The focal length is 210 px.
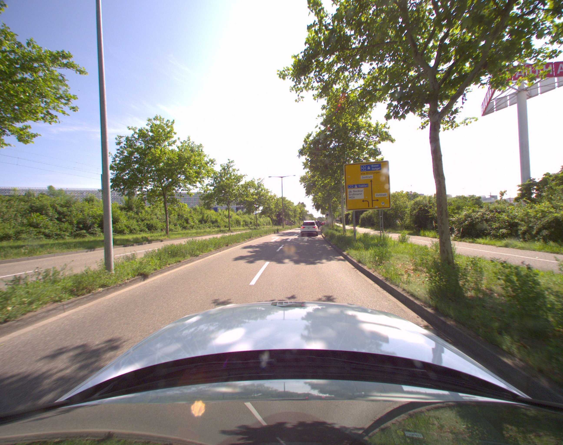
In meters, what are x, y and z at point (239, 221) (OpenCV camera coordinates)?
(-14.84, 0.20, 68.67)

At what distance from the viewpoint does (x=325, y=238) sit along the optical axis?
57.7ft

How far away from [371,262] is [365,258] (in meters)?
0.38

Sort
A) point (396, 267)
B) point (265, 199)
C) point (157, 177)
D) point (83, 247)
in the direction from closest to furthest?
1. point (396, 267)
2. point (83, 247)
3. point (157, 177)
4. point (265, 199)

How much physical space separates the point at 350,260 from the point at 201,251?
650 cm

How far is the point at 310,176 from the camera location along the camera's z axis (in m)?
24.5

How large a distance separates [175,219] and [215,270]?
140ft

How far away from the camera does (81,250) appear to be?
11.9m

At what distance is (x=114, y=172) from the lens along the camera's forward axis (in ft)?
67.6

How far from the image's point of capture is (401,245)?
36.5 feet

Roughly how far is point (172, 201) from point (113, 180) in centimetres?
608

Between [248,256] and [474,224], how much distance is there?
13977 millimetres

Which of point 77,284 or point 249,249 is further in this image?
point 249,249

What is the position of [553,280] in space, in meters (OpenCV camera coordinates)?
(5.35, 1.17, 4.20)

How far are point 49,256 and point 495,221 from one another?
2389 cm

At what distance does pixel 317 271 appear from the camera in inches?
256

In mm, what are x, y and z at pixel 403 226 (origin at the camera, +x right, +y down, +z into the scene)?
(13711, 593, 24445)

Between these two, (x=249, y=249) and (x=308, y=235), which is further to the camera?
(x=308, y=235)

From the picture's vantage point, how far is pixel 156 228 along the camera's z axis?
34.9m

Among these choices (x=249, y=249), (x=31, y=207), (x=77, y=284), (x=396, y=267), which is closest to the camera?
(x=77, y=284)

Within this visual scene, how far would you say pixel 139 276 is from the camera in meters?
5.61

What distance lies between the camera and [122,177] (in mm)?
19000

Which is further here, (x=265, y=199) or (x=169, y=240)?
(x=265, y=199)
